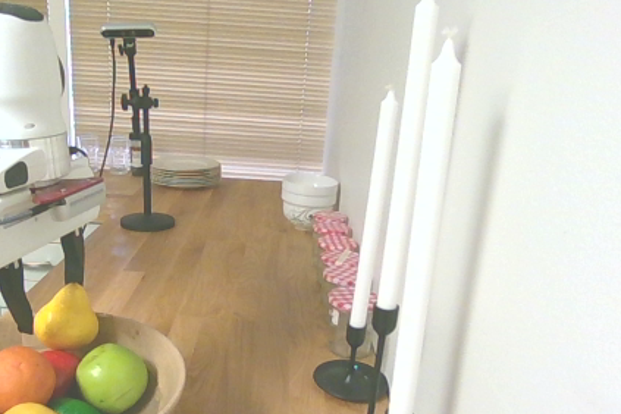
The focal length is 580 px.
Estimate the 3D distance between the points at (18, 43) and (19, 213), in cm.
17.2
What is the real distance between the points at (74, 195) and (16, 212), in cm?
9.2
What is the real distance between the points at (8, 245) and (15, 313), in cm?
9.4
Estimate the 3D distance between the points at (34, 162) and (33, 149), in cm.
1.4
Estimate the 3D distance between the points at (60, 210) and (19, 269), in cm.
8.4
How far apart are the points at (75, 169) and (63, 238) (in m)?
0.09
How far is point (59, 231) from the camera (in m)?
0.67
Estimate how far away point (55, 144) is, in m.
0.61
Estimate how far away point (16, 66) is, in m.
0.56
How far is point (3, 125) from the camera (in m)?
0.58
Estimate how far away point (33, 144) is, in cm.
59.2
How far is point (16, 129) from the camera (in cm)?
58.5
